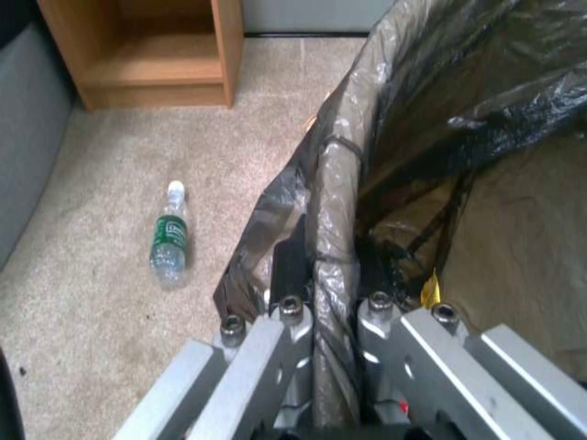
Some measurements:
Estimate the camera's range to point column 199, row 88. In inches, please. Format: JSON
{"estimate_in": 31.3}
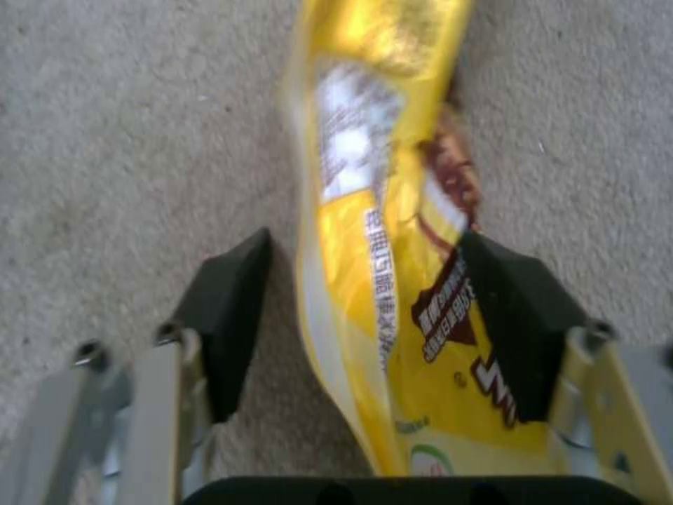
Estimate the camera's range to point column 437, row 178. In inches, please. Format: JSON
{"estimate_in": 4.5}
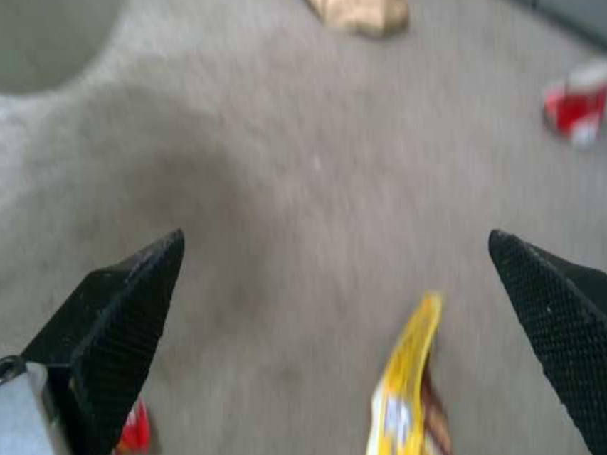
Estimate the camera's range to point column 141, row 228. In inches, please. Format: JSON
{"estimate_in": 15.3}
